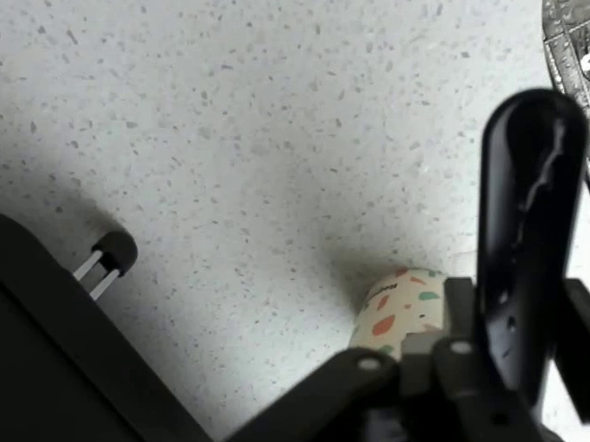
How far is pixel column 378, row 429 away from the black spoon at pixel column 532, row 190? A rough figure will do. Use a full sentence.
The distance from pixel column 378, row 429 to the black spoon at pixel column 532, row 190 is 2 inches.
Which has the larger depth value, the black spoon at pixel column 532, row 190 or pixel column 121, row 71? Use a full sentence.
Depth comparison of the black spoon at pixel column 532, row 190 and pixel column 121, row 71: the farther is pixel column 121, row 71.
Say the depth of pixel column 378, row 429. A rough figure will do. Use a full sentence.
From the viewpoint of this photo, pixel column 378, row 429 is 4 inches away.
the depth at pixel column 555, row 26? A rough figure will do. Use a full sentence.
The depth of pixel column 555, row 26 is 18 inches.
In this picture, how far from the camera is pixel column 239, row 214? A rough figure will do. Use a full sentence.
The camera depth at pixel column 239, row 214 is 13 inches.
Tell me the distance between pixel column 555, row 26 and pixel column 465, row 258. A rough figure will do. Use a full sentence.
The straight-line distance between pixel column 555, row 26 and pixel column 465, row 258 is 10 inches.
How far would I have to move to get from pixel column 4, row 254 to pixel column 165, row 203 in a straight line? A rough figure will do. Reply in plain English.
Straight-line distance, pixel column 4, row 254 to pixel column 165, row 203: 3 inches.
